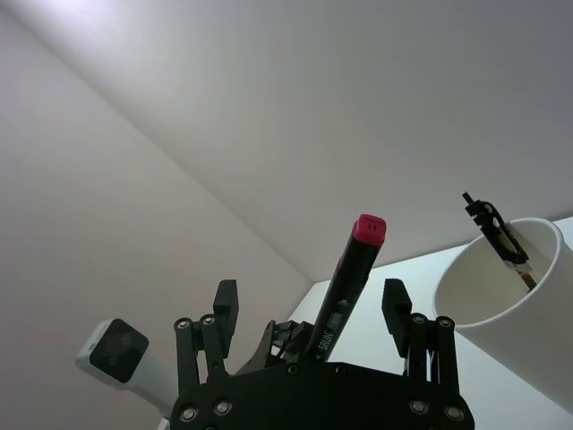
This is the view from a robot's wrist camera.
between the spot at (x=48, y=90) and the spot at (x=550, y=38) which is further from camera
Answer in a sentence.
My answer is the spot at (x=48, y=90).

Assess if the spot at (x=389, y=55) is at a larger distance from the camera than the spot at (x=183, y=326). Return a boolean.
true

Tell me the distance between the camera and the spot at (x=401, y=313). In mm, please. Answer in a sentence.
The depth is 152 mm.

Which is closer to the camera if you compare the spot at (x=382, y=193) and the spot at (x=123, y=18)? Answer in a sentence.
I'd say the spot at (x=382, y=193).

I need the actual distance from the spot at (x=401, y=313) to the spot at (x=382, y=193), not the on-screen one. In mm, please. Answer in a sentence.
They're about 413 mm apart.

